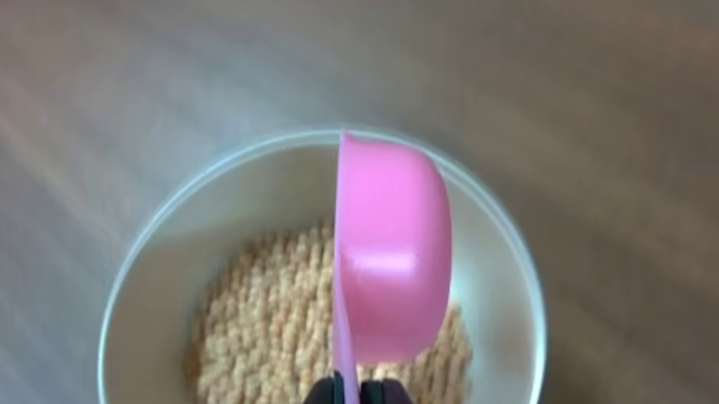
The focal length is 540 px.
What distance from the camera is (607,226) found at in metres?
0.31

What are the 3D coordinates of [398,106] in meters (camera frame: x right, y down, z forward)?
(0.027, -0.066, 0.373)

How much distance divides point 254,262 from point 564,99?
230 millimetres

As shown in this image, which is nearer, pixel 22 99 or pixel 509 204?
pixel 509 204

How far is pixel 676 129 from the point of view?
0.34 m

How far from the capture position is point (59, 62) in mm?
440

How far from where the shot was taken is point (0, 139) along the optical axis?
407 mm

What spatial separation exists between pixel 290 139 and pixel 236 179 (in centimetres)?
3.0

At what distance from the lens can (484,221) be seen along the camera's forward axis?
0.710 feet

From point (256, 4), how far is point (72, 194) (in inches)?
8.09

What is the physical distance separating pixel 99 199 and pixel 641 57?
380mm

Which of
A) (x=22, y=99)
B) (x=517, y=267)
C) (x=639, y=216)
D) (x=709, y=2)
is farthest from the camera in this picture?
(x=22, y=99)

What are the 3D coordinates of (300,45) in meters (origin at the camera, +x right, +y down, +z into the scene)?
(-0.045, -0.119, 0.413)

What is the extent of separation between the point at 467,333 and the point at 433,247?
0.12 m

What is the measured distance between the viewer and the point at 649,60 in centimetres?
36.2

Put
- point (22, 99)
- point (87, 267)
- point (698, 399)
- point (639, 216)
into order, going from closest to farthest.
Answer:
point (698, 399) < point (639, 216) < point (87, 267) < point (22, 99)

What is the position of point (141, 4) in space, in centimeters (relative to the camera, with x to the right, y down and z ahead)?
(-18.6, -16.9, 46.1)

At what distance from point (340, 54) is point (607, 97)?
7.41 inches

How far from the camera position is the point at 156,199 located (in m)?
0.36

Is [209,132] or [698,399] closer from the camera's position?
[698,399]

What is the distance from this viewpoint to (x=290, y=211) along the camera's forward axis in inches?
10.49

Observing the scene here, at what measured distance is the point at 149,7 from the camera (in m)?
0.46

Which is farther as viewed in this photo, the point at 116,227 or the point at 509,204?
the point at 116,227
